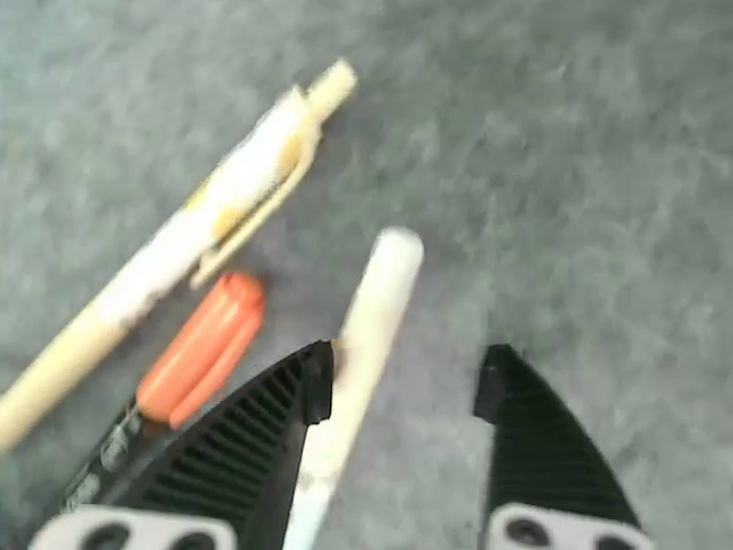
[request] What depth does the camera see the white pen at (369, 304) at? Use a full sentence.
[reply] The white pen at (369, 304) is at a depth of 5.1 in.
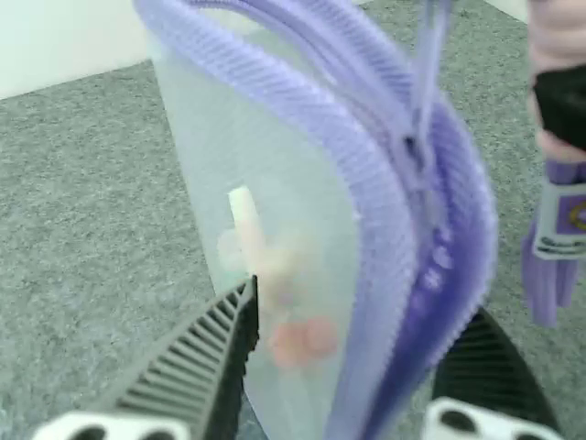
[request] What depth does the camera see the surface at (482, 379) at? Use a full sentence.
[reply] The surface at (482, 379) is at a depth of 3.3 in.
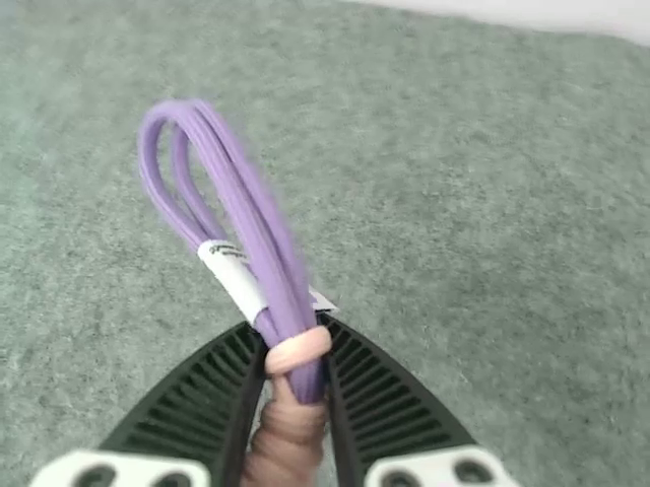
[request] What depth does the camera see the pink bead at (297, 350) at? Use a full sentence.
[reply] The pink bead at (297, 350) is at a depth of 4.3 in.
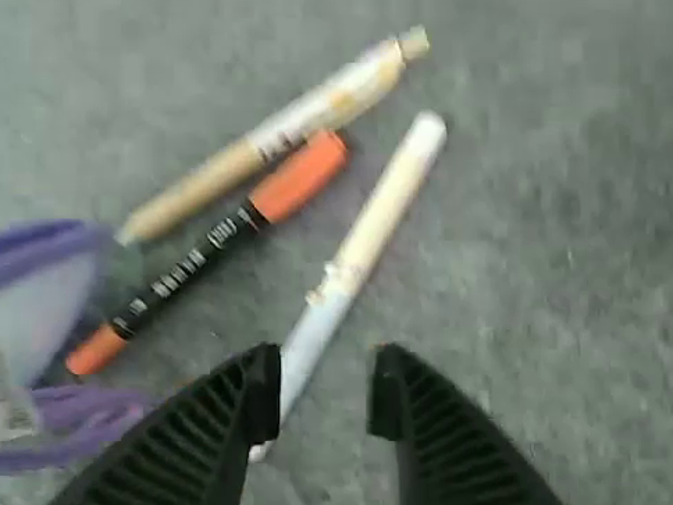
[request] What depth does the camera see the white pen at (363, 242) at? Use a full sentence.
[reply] The white pen at (363, 242) is at a depth of 9.3 in.
